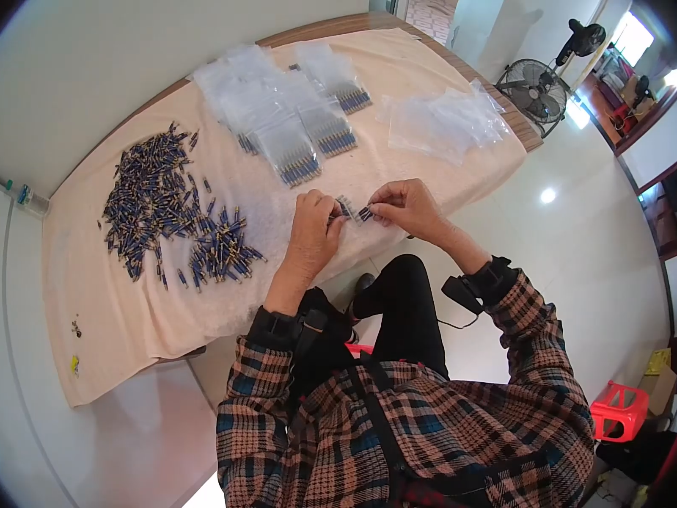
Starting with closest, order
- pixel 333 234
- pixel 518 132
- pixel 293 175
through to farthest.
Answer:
1. pixel 333 234
2. pixel 293 175
3. pixel 518 132

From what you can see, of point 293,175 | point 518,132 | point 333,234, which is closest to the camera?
point 333,234

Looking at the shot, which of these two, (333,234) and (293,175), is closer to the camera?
(333,234)

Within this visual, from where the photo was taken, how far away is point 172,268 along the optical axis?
38.0cm

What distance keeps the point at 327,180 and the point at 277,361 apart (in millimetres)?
287

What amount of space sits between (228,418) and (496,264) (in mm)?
410

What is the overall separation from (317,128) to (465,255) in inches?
12.98

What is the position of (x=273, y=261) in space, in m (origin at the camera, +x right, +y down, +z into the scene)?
(-0.099, 0.011, 0.386)

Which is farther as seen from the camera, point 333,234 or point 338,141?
point 338,141

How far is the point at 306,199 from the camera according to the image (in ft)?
1.20

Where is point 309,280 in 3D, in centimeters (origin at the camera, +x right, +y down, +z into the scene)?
(-3.8, 3.5, 34.0)

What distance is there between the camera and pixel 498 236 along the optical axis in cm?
121.9

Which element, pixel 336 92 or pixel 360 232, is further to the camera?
pixel 336 92

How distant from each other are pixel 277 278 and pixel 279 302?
0.04 meters

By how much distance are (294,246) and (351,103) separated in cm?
31.8

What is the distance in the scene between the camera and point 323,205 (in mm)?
354

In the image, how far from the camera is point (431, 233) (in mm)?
323

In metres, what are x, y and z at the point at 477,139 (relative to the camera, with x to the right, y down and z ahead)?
(0.274, -0.225, 0.421)

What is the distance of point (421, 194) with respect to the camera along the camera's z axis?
325 millimetres

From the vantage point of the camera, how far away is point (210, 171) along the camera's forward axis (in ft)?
1.40

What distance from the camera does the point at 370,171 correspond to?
1.381 ft

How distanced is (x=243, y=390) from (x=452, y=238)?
338mm

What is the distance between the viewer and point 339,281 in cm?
113.4
